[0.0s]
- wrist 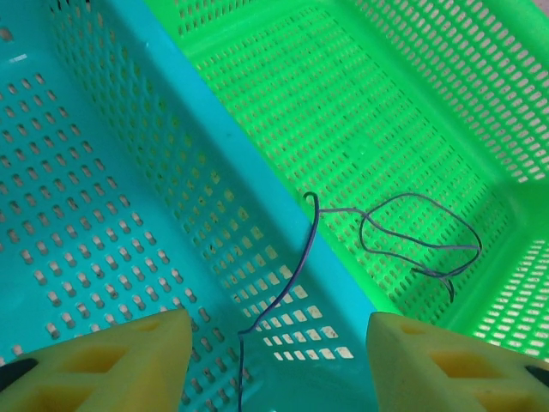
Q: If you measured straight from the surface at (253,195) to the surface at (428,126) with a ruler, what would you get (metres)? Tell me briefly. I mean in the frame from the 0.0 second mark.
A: That's roughly 0.243 m.
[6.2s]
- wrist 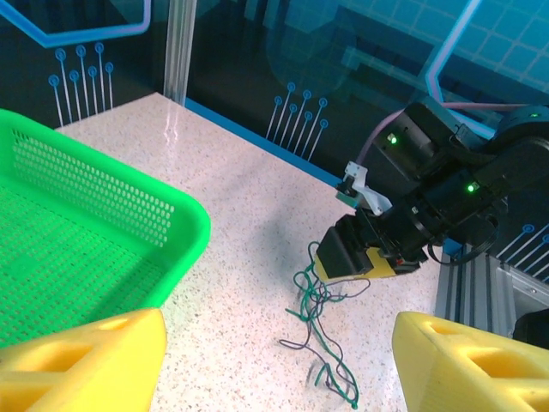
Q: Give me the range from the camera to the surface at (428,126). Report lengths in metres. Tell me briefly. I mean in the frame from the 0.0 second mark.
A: 0.310 m or so.
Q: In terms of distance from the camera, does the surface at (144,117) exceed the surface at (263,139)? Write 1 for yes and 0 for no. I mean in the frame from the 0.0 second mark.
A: 0
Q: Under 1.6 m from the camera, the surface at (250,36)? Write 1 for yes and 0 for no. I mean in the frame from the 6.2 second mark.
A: 1
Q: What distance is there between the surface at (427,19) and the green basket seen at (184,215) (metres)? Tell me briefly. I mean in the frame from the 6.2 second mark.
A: About 0.476 m apart.
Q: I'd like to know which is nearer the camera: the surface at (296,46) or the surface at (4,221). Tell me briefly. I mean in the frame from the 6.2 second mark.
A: The surface at (4,221) is nearer the lens.
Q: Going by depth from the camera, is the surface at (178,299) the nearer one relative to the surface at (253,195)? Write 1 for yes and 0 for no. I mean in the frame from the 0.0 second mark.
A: 0
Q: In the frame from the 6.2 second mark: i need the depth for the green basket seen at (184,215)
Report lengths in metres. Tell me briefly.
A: It's 0.401 m away.
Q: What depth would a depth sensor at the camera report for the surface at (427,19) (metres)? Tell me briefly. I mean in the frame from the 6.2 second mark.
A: I'd say 0.518 m.
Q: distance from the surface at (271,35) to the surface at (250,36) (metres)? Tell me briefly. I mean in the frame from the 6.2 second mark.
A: I get 0.048 m.
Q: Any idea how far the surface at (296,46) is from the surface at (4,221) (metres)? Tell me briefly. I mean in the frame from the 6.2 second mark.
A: Best guess: 0.545 m.
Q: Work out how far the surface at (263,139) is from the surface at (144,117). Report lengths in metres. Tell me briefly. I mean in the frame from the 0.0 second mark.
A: Roughly 0.107 m.
